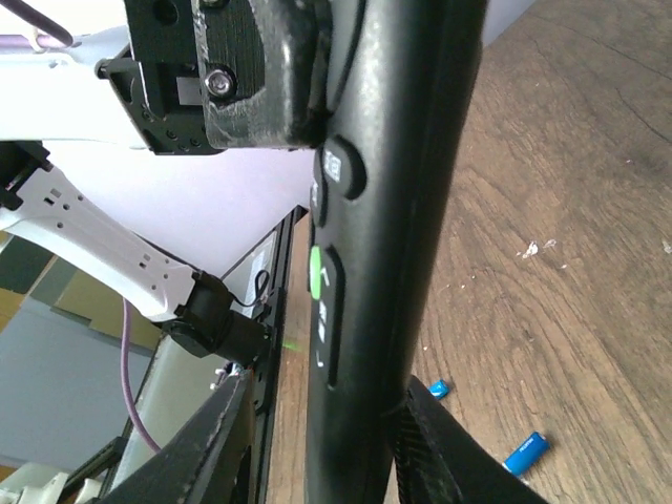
the spot at pixel x=631, y=476 depth value (mm): 200
measured depth of the spot at pixel x=606, y=473 (mm): 208
nearer to lens (the spot at pixel x=47, y=327 / the spot at pixel x=229, y=301): spot at pixel x=229, y=301
lens-to-spot at pixel x=652, y=427 distance (mm): 203
depth of the spot at pixel x=632, y=230 (mm): 262
